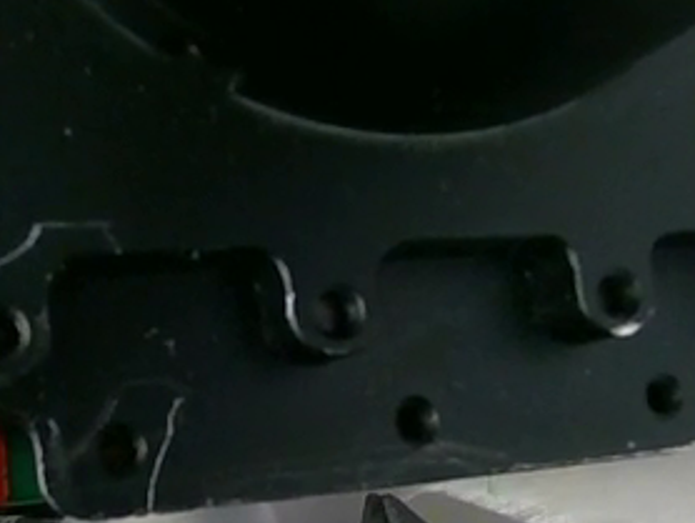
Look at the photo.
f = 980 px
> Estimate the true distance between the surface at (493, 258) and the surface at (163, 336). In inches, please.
0.9in
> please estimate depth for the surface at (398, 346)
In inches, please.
2.6in
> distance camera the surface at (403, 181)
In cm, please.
6.3cm
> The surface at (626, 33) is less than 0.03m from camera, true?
no
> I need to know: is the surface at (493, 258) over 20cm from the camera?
no
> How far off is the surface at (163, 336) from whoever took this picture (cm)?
6.1cm
